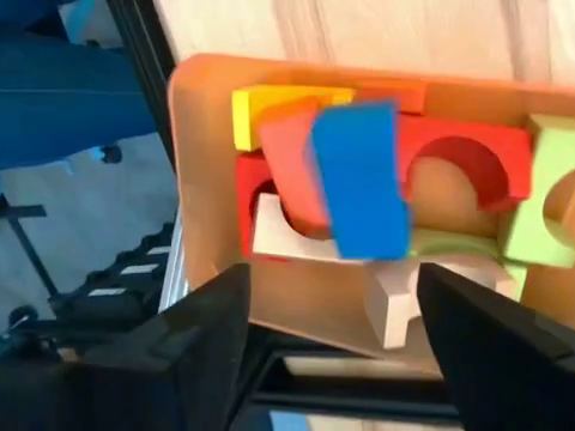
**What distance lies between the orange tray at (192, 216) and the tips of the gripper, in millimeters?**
Looks like 109mm.

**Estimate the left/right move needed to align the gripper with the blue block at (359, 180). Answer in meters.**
From here, 0.012m to the right.

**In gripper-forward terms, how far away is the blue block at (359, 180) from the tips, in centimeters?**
5.5cm in the pointing direction.

